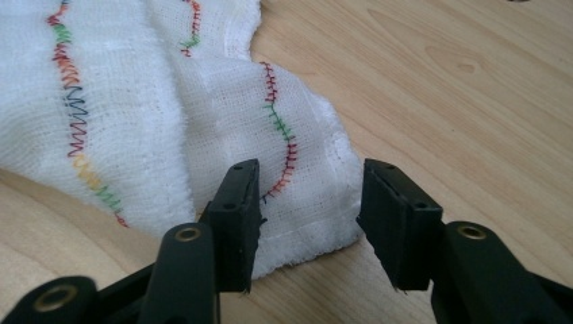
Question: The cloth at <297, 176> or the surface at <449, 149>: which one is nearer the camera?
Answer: It looks like the cloth at <297, 176> is nearer.

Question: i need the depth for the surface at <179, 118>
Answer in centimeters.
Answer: It's 8.7 centimeters away.

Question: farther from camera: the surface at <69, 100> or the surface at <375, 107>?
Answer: The surface at <375, 107> sits farther back.

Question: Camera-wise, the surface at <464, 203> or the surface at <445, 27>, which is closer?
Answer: The surface at <464, 203> is nearer the lens.

